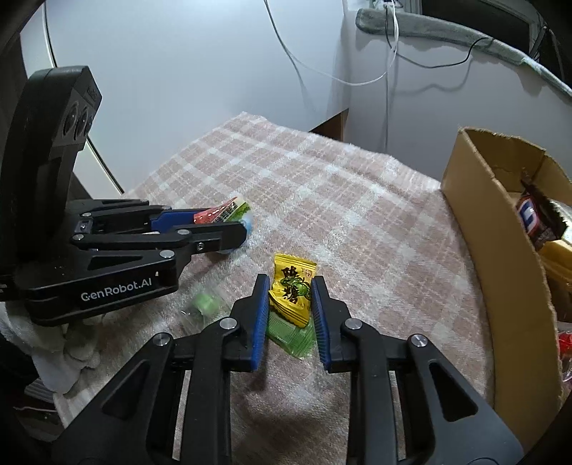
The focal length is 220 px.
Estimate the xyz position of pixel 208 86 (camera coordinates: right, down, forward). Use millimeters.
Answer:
(-123, -218, 276)

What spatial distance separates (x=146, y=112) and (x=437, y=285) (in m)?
0.370

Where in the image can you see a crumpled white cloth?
[54, 343]

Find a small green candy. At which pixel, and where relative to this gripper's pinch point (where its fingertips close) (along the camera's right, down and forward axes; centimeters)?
(206, 304), offset (-5.5, 1.5, 0.2)

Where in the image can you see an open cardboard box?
(501, 250)

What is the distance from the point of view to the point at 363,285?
0.128m

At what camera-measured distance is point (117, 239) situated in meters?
0.082

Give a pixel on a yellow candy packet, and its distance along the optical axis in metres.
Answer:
(291, 286), 0.122 metres

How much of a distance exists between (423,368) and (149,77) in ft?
1.211

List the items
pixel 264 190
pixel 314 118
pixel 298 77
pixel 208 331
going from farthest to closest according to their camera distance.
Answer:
1. pixel 314 118
2. pixel 298 77
3. pixel 264 190
4. pixel 208 331

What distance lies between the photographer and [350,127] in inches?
25.57

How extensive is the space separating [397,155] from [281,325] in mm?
637

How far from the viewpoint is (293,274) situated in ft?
0.419

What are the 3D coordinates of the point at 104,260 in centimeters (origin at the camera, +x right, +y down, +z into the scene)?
(-7.5, 1.4, 6.6)

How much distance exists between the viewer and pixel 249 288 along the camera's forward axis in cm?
13.9

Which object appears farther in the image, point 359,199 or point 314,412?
point 359,199

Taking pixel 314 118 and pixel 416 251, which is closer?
pixel 416 251

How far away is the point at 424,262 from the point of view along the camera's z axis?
0.426 ft

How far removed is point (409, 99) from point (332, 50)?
0.235 meters

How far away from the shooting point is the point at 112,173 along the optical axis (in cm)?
22.9

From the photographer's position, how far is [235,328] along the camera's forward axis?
7.3 cm

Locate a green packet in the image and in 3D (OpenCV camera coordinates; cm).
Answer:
[290, 334], at (0.1, 6.2, 11.5)
